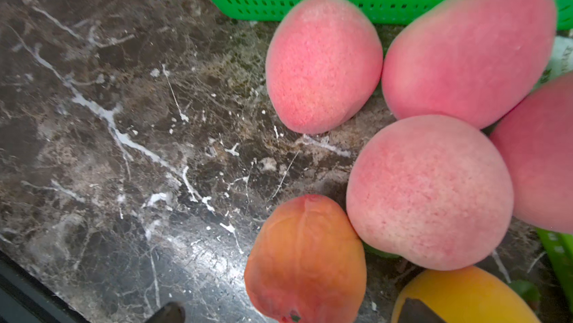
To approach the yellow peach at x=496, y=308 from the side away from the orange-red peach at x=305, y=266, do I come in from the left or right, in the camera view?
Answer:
Right
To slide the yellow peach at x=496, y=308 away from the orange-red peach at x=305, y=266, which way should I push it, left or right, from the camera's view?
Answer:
Right
